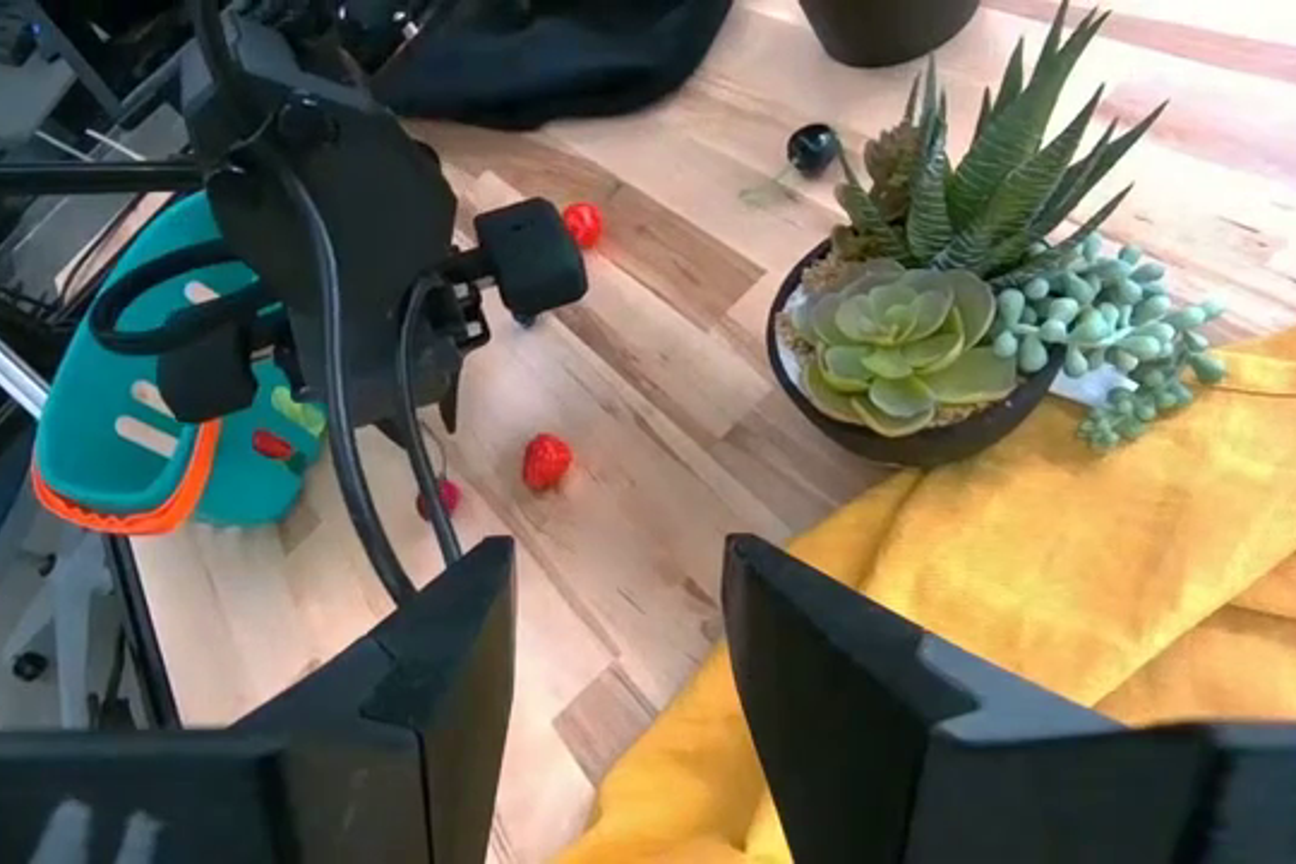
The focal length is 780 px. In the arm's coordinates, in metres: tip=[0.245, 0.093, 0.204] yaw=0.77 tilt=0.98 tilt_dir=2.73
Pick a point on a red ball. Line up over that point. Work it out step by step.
Red ball: at (584, 212)
Spot straight below the gripper: (891, 749)
Error right in the picture ≈ -0.104 m
Error up in the picture ≈ 0.292 m
Picture right, in the arm's axes = (cos(yaw), sin(yaw)) = (cos(0.77), sin(0.77)) = (0.718, 0.696)
Picture up, in the arm's axes = (-sin(yaw), cos(yaw)) = (-0.696, 0.718)
Move = error right * picture right + error up * picture up = -0.104 * (0.718, 0.696) + 0.292 * (-0.696, 0.718) = (-0.278, 0.137) m
Goal = tip + move = (0.245, 0.093) + (-0.278, 0.137) = (-0.033, 0.230) m
Length of the move = sqrt((-0.278)^2 + 0.137^2) = 0.310 m
Already lined up (within 0.02 m)? 0.310 >= 0.02, so no
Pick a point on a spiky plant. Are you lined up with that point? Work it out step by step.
Spiky plant: at (942, 217)
Spot straight below the gripper: (891, 749)
Error right in the picture ≈ 0.059 m
Error up in the picture ≈ 0.143 m
Picture right, in the arm's axes = (cos(yaw), sin(yaw)) = (cos(0.77), sin(0.77)) = (0.718, 0.696)
Picture up, in the arm's axes = (-sin(yaw), cos(yaw)) = (-0.696, 0.718)
Move = error right * picture right + error up * picture up = 0.059 * (0.718, 0.696) + 0.143 * (-0.696, 0.718) = (-0.057, 0.144) m
Goal = tip + move = (0.245, 0.093) + (-0.057, 0.144) = (0.188, 0.237) m
Length of the move = sqrt((-0.057)^2 + 0.144^2) = 0.155 m
Lined up (within 0.02 m)? 0.155 >= 0.02, so no
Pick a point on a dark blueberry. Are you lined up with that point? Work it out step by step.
Dark blueberry: at (814, 142)
Spot straight below the gripper: (891, 749)
Error right in the picture ≈ 0.024 m, after correcting for the viewing angle (in raw pixels, the point is left of the landing spot)
Error up in the picture ≈ 0.280 m
Picture right, in the arm's axes = (cos(yaw), sin(yaw)) = (cos(0.77), sin(0.77)) = (0.718, 0.696)
Picture up, in the arm's axes = (-sin(yaw), cos(yaw)) = (-0.696, 0.718)
Move = error right * picture right + error up * picture up = 0.024 * (0.718, 0.696) + 0.280 * (-0.696, 0.718) = (-0.178, 0.218) m
Goal = tip + move = (0.245, 0.093) + (-0.178, 0.218) = (0.067, 0.311) m
Length of the move = sqrt((-0.178)^2 + 0.218^2) = 0.281 m
Lined up (within 0.02 m)? 0.281 >= 0.02, so no
